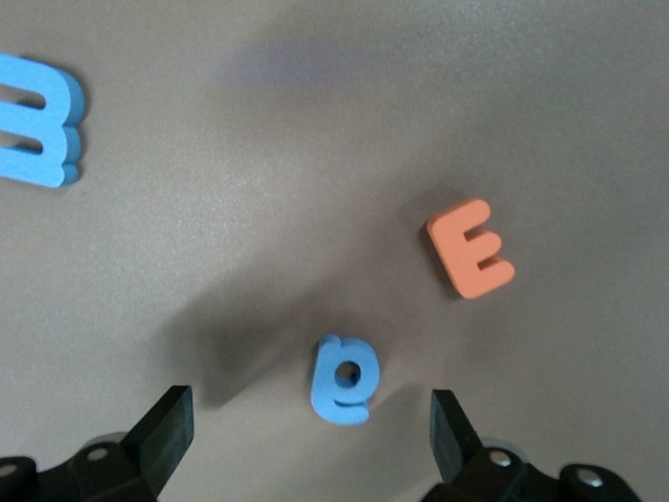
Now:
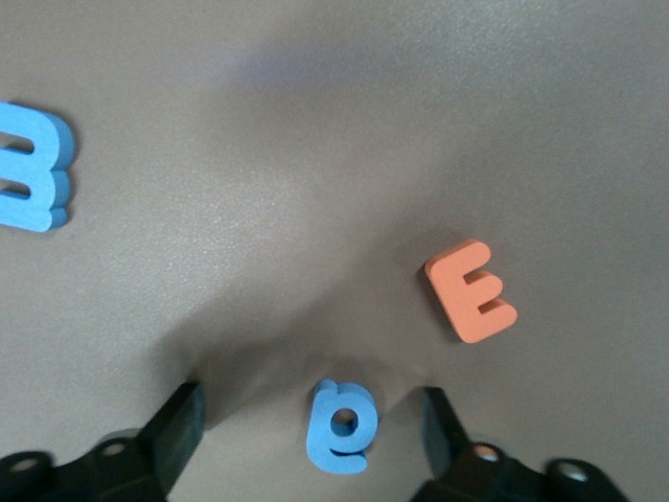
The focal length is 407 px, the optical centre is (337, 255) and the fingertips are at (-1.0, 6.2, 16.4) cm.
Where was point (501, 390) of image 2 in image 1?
[498, 345]
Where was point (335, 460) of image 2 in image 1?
[338, 411]
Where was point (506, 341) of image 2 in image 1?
[503, 297]
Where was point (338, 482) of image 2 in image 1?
[341, 433]
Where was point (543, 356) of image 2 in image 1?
[538, 312]
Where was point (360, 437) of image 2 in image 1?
[362, 389]
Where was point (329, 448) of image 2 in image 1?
[333, 399]
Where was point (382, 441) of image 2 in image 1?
[383, 394]
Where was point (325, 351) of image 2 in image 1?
[329, 307]
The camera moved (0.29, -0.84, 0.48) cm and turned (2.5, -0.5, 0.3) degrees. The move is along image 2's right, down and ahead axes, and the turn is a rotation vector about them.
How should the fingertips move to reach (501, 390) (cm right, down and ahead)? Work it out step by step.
In image 1: (498, 345)
Lens distortion: small
Corrected for the turn = (498, 345) rotated by (-2.5, 0.5, -0.3) degrees = (504, 363)
Shift in y = 363 − 390 = -27 px
Pixels from centre = 363 − 255 = 108 px
Depth = (focal length × move down − pixels from centre × move ahead) ÷ shift = (407 × (-0.84) − 108 × 0.48) ÷ (-27) = (-341.88 − 51.84) ÷ (-27) = -393.72 ÷ (-27) = 14.6 cm
Right of the camera = (x − centre x) × depth ÷ focal length = (501 − 337) × 14.6 ÷ 407 = 5.9 cm
Down from the camera = (y − centre y) × depth ÷ focal length = (390 − 255) × 14.6 ÷ 407 = 4.8 cm
From the fingertips = (right, down, depth) − fingertips = (5.9, 4.8, 14.6) − (-1.0, 6.2, 16.4) = (6.9, -1.4, -1.8) cm
Between the fingers? no
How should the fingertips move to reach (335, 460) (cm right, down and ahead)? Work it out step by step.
In image 1: (338, 411)
Lens distortion: small
Corrected for the turn = (338, 411) rotated by (-2.5, 0.5, -0.3) degrees = (342, 432)
Shift in y = 432 − 460 = -28 px
Pixels from centre = 432 − 255 = 177 px
Depth = (focal length × move down − pixels from centre × move ahead) ÷ shift = (407 × (-0.84) − 177 × 0.48) ÷ (-28) = (-341.88 − 84.96) ÷ (-28) = -426.84 ÷ (-28) = 15.2 cm
Right of the camera = (x − centre x) × depth ÷ focal length = (335 − 337) × 15.2 ÷ 407 = -0.1 cm
Down from the camera = (y − centre y) × depth ÷ focal length = (460 − 255) × 15.2 ÷ 407 = 7.7 cm
From the fingertips = (right, down, depth) − fingertips = (-0.1, 7.7, 15.2) − (-1.0, 6.2, 16.4) = (0.9, 1.5, -1.2) cm
Between the fingers? maybe
